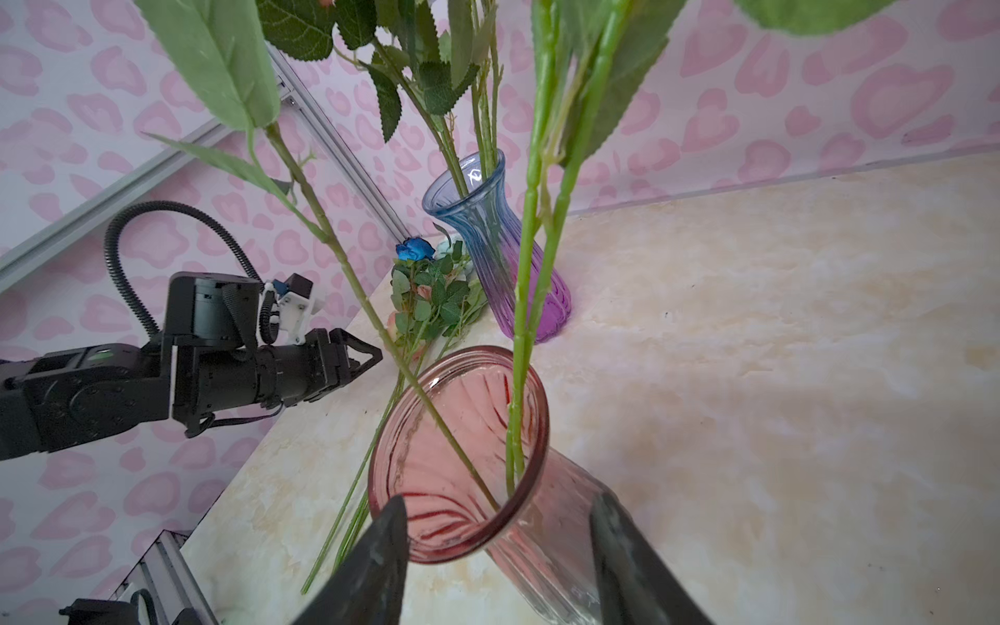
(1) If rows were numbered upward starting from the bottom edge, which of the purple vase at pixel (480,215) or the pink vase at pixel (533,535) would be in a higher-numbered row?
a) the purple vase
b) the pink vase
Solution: a
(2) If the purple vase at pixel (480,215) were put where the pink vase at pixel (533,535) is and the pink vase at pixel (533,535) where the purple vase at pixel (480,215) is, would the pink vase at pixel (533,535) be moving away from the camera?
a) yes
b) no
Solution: a
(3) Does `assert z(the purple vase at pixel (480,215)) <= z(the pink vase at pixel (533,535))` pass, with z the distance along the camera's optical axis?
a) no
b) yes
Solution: a
